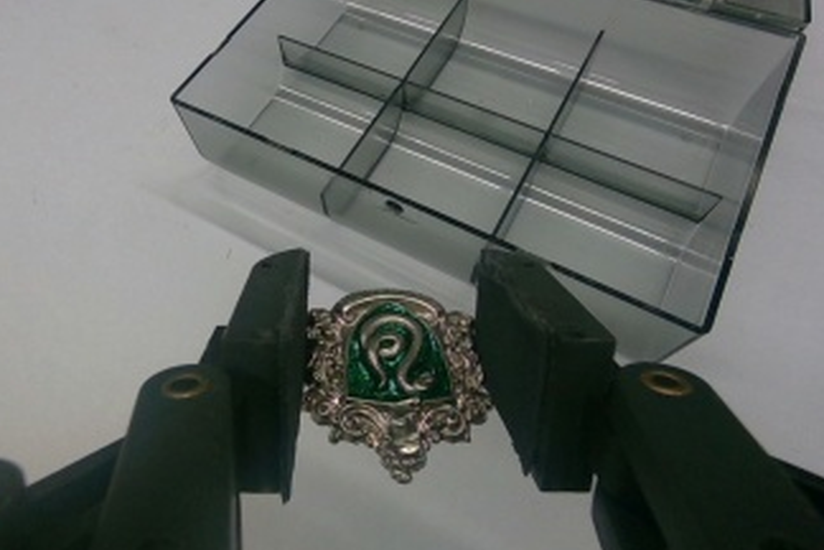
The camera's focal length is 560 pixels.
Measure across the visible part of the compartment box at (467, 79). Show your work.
Physical span ≈ 18.2 cm
Edges: (252, 10), (758, 173)
Apparent span = √((758 - 252)² + (173 - 10)²) = 532 px
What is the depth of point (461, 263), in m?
0.188
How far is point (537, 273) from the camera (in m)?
0.090
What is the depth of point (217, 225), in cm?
22.2
